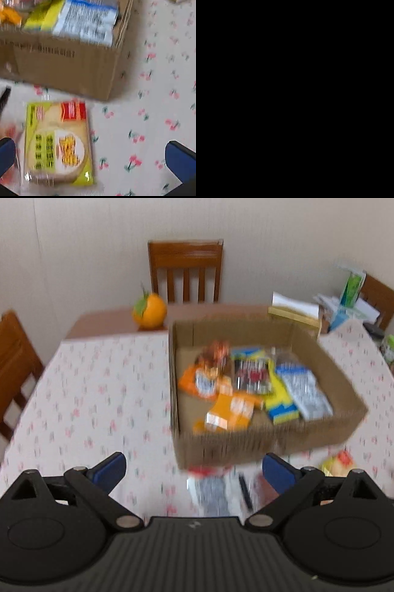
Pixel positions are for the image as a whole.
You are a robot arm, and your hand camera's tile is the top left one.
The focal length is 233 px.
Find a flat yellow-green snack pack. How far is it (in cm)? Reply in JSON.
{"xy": [58, 144], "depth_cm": 19.6}
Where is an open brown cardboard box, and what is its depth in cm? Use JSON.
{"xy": [24, 57], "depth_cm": 22.0}
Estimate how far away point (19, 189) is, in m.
0.185
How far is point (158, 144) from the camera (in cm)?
22.4
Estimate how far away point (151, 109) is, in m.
0.251
